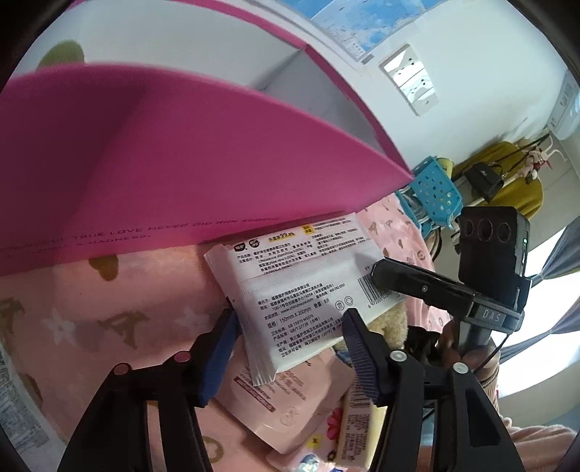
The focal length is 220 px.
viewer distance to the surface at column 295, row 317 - 11.7 centimeters.
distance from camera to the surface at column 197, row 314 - 11.2 centimeters.
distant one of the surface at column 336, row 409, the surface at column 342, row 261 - The surface at column 342, row 261.
